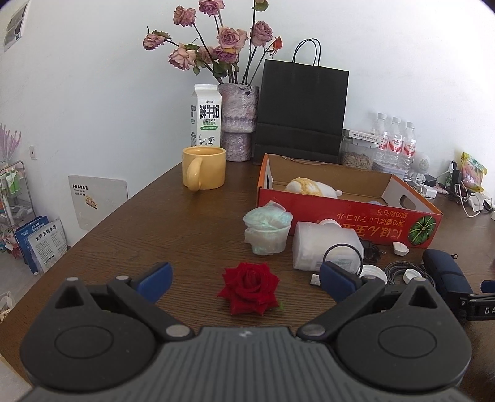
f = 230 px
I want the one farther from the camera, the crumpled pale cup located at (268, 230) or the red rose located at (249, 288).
The crumpled pale cup.

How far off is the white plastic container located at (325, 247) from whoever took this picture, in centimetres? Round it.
Around 25 centimetres.

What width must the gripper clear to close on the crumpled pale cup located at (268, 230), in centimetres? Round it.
Around 6 centimetres.

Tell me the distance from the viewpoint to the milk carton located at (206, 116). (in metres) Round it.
Around 0.60 metres.

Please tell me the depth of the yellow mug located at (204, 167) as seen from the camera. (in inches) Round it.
Around 18 inches.

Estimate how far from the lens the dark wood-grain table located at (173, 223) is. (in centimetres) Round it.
Around 35 centimetres.

